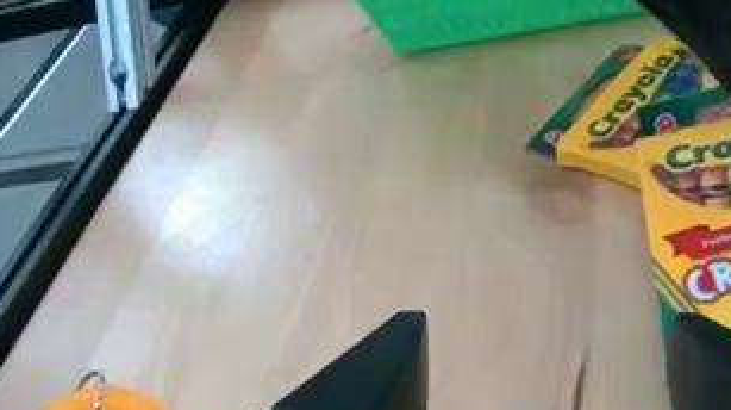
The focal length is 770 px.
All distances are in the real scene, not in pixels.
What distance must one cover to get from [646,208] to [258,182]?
0.580 ft

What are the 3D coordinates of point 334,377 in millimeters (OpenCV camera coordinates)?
(-3, 18, 83)

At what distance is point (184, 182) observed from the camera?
1.210ft

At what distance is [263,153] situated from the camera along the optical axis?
14.27 inches

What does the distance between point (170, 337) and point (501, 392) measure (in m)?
0.133

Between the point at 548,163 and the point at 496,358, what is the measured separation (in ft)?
0.282

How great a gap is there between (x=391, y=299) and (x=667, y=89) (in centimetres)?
12.5

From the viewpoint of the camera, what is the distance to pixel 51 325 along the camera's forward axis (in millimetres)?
331

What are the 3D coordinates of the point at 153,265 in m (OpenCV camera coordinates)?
(-0.085, 0.025, 0.333)

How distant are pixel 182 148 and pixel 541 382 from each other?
0.763ft

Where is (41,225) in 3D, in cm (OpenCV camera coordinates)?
(-14.6, 1.0, 38.2)

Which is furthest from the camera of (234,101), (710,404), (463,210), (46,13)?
(46,13)

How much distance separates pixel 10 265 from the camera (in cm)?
36.6

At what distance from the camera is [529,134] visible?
0.302 m

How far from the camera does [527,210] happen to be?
0.273 meters

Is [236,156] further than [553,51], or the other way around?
[236,156]

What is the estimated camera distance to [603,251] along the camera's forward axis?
0.810 feet

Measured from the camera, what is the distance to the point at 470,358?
23.9 cm

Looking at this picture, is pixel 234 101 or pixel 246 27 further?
pixel 246 27

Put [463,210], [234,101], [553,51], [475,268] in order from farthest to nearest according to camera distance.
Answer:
[234,101]
[553,51]
[463,210]
[475,268]

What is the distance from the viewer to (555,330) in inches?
9.18

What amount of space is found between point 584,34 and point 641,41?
1.09 inches

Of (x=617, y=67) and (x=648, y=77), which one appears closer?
(x=648, y=77)
